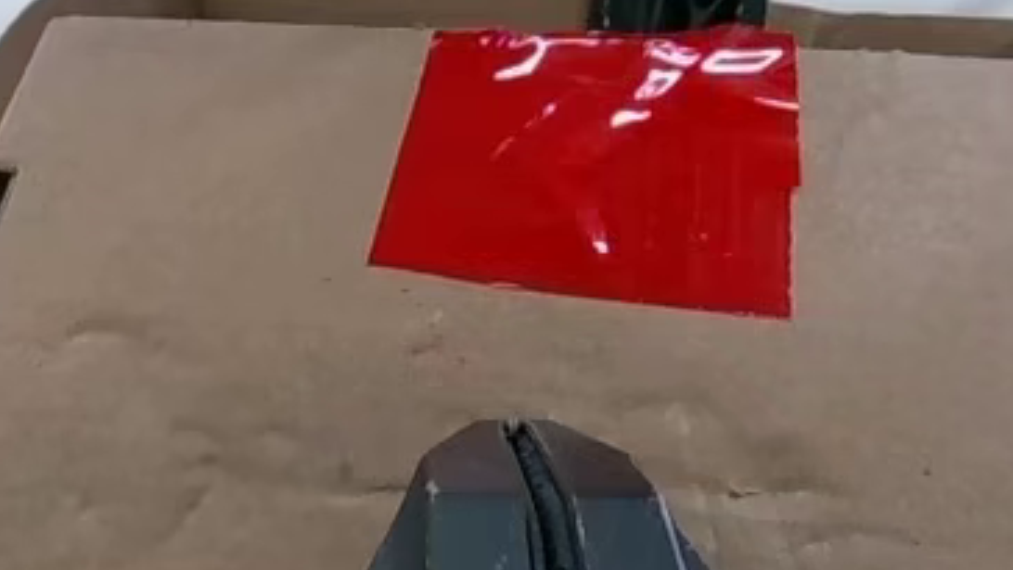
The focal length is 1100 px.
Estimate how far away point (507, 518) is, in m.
0.074
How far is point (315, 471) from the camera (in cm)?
10.2
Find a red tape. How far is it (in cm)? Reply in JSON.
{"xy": [599, 165], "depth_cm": 11.8}
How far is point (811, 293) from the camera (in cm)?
11.0
